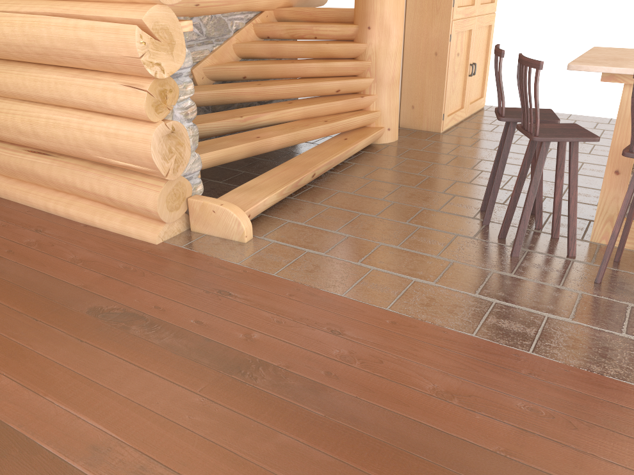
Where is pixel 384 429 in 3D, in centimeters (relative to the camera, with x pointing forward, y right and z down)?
(245, 29, 83)

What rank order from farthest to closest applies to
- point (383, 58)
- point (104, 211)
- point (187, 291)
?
point (383, 58)
point (104, 211)
point (187, 291)

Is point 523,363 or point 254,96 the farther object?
point 254,96

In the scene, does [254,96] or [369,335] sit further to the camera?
[254,96]

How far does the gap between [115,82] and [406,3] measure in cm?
418

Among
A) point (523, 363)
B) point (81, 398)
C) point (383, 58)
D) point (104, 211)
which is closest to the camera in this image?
point (81, 398)

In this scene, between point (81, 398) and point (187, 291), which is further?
point (187, 291)

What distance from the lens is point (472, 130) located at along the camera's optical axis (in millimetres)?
7232

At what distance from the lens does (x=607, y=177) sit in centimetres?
398

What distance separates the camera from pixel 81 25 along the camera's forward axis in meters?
3.74

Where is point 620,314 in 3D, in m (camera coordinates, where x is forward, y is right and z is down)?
(3.28, 1.75, 0.45)

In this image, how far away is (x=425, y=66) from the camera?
6920 mm

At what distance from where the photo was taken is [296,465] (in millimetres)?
2276

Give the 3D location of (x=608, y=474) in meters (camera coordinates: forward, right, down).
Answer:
(2.23, 1.15, 0.93)

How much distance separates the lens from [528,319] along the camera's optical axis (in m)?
3.24

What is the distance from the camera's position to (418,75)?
7008 millimetres

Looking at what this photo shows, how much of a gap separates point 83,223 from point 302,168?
75.3 inches

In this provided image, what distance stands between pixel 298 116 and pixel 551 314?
11.4 feet

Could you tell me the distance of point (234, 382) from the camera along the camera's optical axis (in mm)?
2745

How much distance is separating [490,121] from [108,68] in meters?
5.37

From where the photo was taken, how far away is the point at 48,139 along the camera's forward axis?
4439 millimetres

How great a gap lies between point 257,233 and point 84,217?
1.40 metres

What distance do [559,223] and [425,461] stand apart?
253 cm
